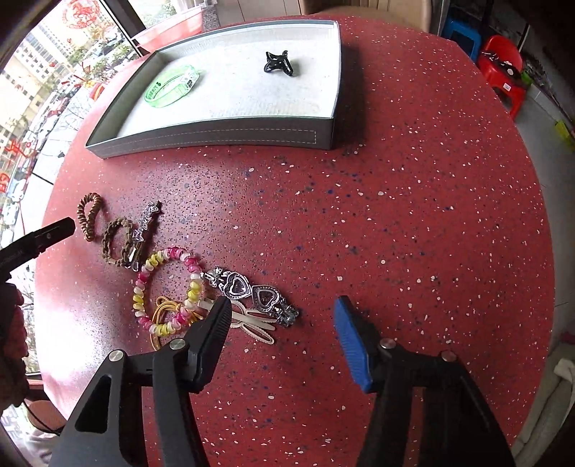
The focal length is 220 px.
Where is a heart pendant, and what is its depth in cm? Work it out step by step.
Position in the image: (264, 295)
Edge pixels: (251, 289), (275, 304)
Span in the image = √((275 − 251)² + (304 − 289)²) = 28 px
Physical span ≈ 1.8 cm
Depth = focal length × physical span ÷ span in the image = 220 × 1.8 ÷ 28 = 14.1 cm
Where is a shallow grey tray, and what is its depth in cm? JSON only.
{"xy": [236, 102], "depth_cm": 18.1}
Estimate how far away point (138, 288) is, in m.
0.149
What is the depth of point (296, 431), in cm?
11.7
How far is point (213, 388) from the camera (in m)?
0.132
